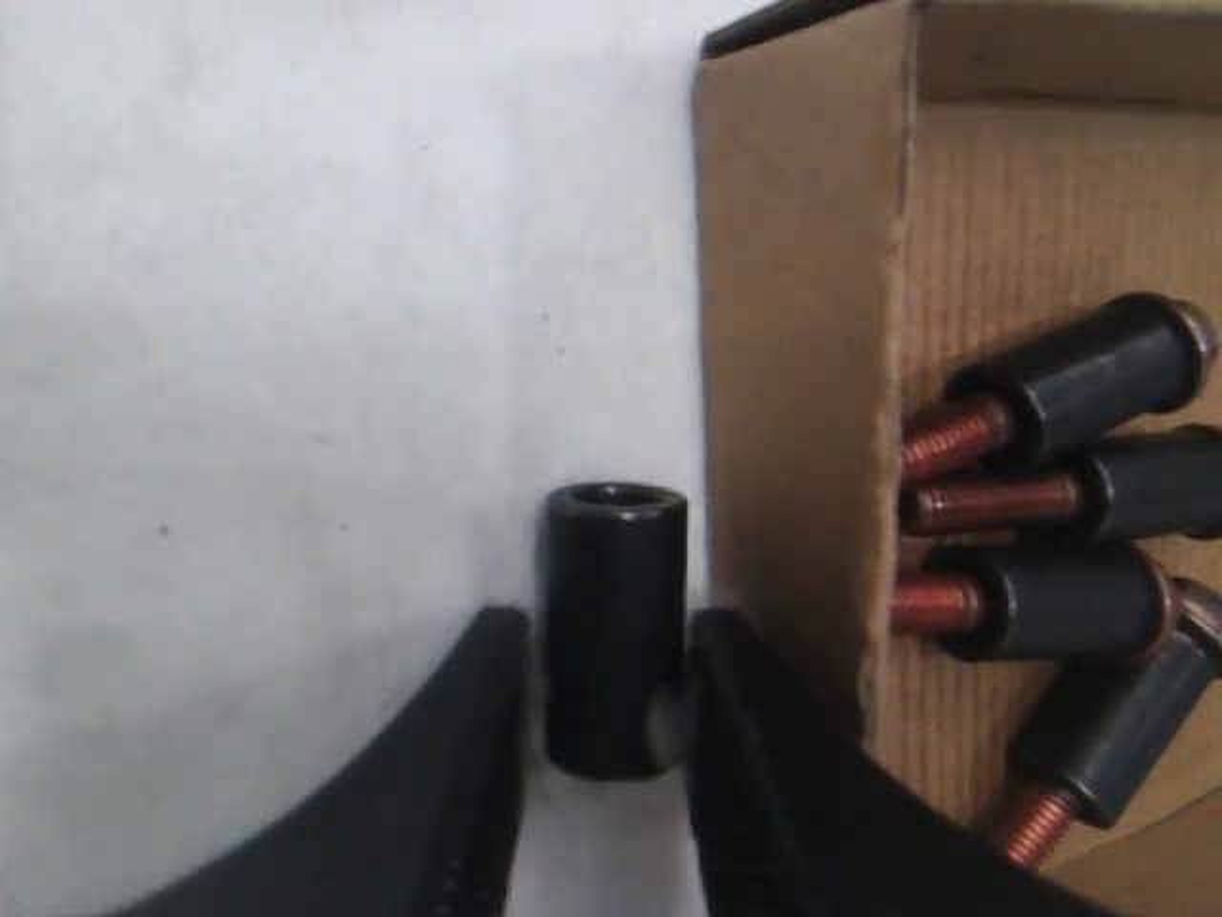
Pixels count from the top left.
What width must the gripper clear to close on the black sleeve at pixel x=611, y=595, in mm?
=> Just about 17 mm.
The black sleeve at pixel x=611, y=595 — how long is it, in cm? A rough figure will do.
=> Approximately 3 cm.
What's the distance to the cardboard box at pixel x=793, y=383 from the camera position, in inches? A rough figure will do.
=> Depth: 4 in.
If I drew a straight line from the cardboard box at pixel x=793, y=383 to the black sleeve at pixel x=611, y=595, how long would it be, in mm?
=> Just about 31 mm.
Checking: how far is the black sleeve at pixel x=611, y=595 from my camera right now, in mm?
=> Looks like 105 mm.
